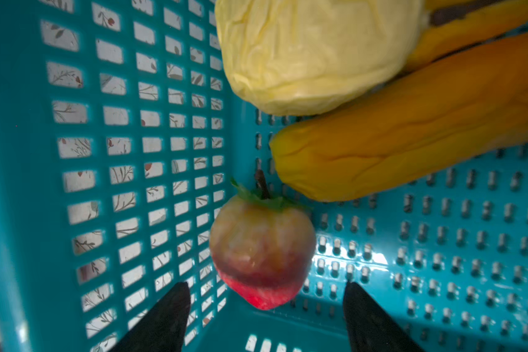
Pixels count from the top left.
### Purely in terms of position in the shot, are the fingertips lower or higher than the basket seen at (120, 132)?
The fingertips are lower in the shot.

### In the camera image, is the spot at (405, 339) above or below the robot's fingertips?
The spot at (405, 339) appears below the robot's fingertips in the camera image.

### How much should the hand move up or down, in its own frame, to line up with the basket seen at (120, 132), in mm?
It's 65 mm up in the gripper's frame.

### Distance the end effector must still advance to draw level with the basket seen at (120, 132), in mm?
About 18 mm.

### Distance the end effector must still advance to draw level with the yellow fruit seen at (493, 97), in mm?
About 10 mm.

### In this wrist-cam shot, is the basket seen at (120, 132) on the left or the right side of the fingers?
left

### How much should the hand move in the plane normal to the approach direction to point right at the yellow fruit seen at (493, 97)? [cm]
Move 7.6 cm right and 7.8 cm up.

